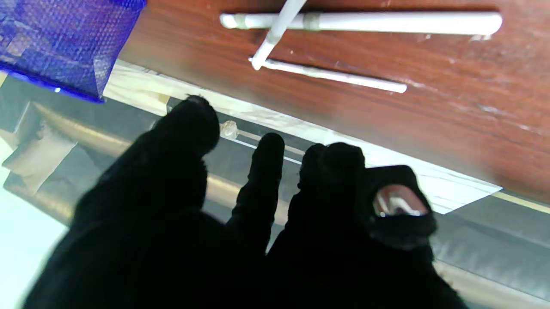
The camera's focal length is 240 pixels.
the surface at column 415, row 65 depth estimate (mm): 143
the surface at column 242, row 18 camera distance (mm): 158
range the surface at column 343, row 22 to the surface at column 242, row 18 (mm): 71
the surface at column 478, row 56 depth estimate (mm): 115
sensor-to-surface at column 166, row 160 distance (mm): 68
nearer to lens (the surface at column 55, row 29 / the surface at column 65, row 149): surface at column 55, row 29
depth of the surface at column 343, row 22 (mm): 123
